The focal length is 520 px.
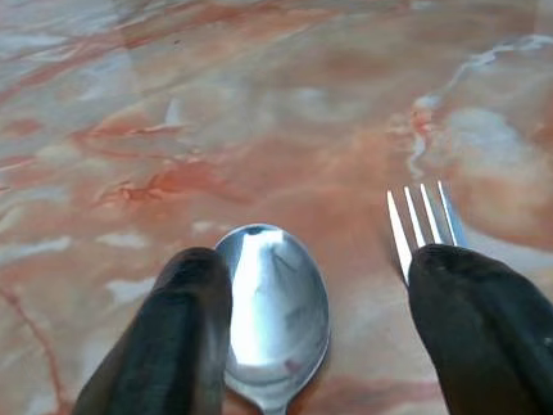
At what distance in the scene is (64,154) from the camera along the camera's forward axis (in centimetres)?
25.4

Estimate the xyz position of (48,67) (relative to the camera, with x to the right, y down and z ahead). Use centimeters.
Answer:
(-15.8, -9.6, 35.6)

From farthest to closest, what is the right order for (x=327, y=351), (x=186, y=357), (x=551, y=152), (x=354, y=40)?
(x=354, y=40) → (x=551, y=152) → (x=327, y=351) → (x=186, y=357)

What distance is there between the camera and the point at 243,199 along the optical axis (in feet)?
0.67

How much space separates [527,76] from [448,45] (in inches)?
2.20

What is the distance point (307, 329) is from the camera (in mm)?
145

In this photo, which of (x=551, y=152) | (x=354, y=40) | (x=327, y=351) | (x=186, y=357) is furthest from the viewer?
(x=354, y=40)

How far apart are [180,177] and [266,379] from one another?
0.11 metres

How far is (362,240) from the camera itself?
17.5cm

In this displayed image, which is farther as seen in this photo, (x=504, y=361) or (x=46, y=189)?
(x=46, y=189)

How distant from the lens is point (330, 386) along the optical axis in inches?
5.28

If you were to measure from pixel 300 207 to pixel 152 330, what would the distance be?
132 mm

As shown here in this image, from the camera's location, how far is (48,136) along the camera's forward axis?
271 millimetres

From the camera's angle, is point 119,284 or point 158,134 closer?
point 119,284

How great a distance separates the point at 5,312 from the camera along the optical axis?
171 millimetres

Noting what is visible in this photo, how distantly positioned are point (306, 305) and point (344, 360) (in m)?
0.02

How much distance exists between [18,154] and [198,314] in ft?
0.75

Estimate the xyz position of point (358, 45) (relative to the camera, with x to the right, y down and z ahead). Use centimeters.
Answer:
(4.9, -9.7, 31.5)

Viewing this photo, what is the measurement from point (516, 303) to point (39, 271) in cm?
16.6

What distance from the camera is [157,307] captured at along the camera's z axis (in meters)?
0.07

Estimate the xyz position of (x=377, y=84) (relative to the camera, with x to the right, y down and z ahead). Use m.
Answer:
(0.052, -0.063, 0.270)

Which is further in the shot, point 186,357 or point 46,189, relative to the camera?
point 46,189

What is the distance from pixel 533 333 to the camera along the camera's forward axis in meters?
0.07
